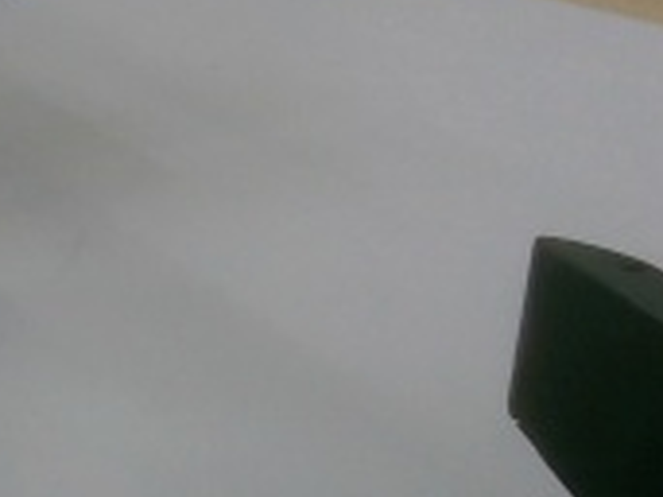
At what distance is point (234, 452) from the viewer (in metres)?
0.236

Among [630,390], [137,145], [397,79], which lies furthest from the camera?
[397,79]

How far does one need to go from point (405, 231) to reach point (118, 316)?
0.108 meters

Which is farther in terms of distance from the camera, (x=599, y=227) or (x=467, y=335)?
(x=599, y=227)

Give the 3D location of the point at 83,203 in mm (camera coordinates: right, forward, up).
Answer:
(-98, 323, 18)

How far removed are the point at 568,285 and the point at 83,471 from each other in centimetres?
16.8

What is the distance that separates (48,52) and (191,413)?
0.852 feet

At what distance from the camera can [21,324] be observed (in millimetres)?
270

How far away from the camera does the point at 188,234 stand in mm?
309

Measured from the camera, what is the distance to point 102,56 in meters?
0.422

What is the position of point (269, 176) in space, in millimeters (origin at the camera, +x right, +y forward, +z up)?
(-26, 340, 29)

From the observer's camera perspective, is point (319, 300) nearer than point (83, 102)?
Yes

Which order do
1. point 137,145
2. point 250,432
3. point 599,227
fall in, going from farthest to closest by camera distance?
point 137,145, point 599,227, point 250,432

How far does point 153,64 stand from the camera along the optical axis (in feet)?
1.361

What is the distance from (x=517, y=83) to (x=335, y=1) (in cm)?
12.2

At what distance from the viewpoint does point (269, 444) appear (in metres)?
0.239

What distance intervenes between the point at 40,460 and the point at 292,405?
7.4cm

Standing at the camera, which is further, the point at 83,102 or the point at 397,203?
the point at 83,102

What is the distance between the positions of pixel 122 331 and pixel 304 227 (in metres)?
0.081

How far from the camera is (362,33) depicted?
441 mm

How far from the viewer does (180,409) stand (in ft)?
0.806

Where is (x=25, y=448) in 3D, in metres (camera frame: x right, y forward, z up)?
(-0.087, 0.231, -0.058)

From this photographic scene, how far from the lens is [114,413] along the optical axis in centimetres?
24.3
